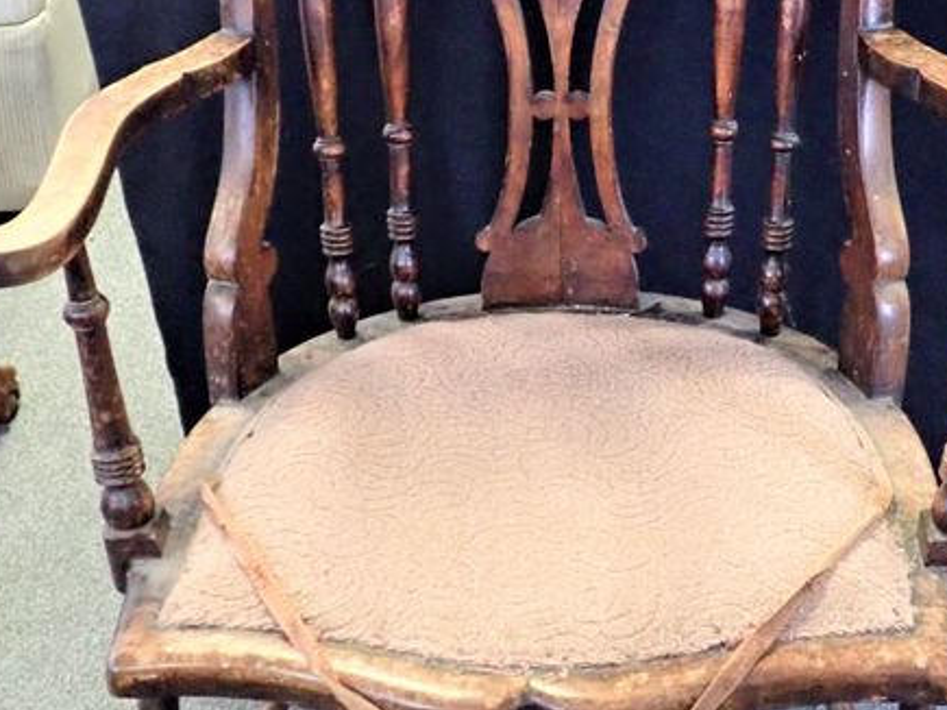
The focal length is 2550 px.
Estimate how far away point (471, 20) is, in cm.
183.4
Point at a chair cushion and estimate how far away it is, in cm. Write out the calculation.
Position in the image: (554, 495)
Endpoints: (201, 521), (887, 488)
Size in pixels = sqrt((887 - 201)**2 + (521 - 488)**2) = 687 px
True size ~ 40.5 cm
Distance from the camera = focal length * true size / size in pixels = 2550 * 40.5 / 687 = 150.3 cm
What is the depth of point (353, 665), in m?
1.390
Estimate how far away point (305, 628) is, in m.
1.406
